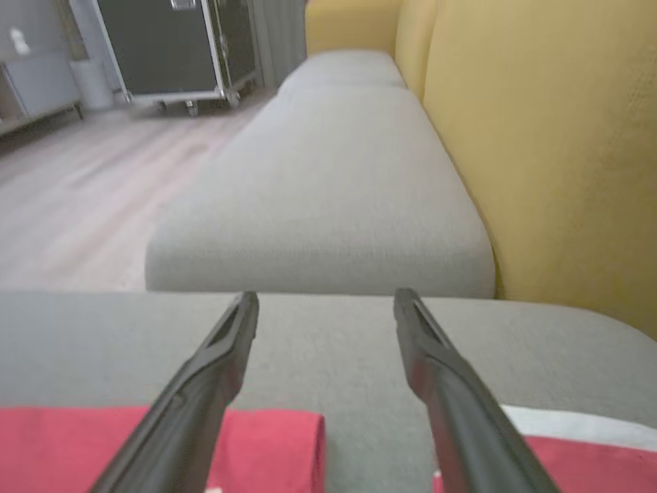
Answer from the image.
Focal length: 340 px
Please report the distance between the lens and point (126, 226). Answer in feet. About 4.0 ft
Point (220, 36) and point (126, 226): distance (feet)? About 5.3 ft
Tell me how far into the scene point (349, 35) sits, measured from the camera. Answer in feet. About 7.5 ft
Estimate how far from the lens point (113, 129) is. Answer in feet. About 7.5 ft
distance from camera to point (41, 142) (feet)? About 7.1 ft
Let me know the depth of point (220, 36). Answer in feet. About 7.3 ft
